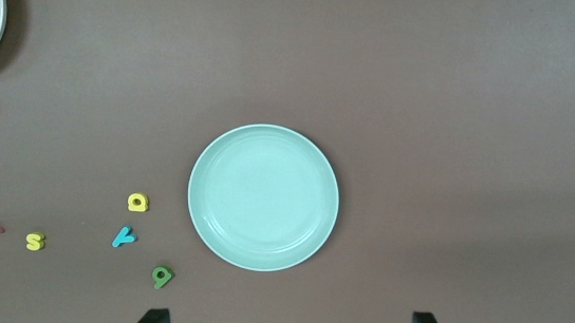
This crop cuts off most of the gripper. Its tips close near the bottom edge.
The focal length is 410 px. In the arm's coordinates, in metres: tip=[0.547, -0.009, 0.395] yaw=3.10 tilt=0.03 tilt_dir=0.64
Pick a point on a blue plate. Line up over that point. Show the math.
Blue plate: pixel (263, 186)
Spot straight below the gripper: (316, 179)
Offset right in the image ≈ -0.073 m
Offset up in the image ≈ -0.010 m
Image right, in the arm's axes = (cos(yaw), sin(yaw)) = (cos(3.10), sin(3.10)) = (-0.999, 0.042)
Image up, in the arm's axes = (-sin(yaw), cos(yaw)) = (-0.042, -0.999)
Move = offset right · image right + offset up · image up = -0.073 · (-0.999, 0.042) + (-0.010) · (-0.042, -0.999) = (0.073, 0.007) m
Target = tip + move = (0.547, -0.009) + (0.073, 0.007) = (0.620, -0.002) m
Length of the move = √(0.073² + 0.007²) = 0.073 m
Already lined up (within 0.02 m)? 0.073 ≥ 0.02, so no
